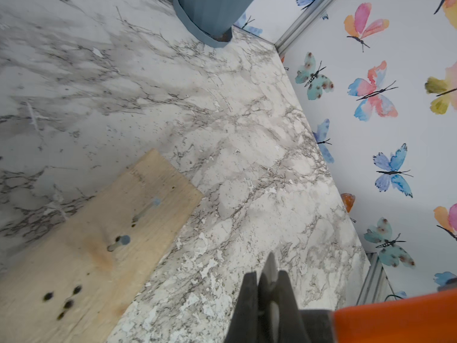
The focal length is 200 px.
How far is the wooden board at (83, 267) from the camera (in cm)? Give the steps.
True size ≈ 8.3 cm
Opposite edges: (50, 231), (124, 311)
Size in pixels = √((124 - 50)² + (311 - 231)²) = 109 px
Depth = focal length × true size / size in pixels = 200 × 8.3 / 109 = 15.2 cm
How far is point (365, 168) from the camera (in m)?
0.620
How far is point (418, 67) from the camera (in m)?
0.502
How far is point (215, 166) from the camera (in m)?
0.334
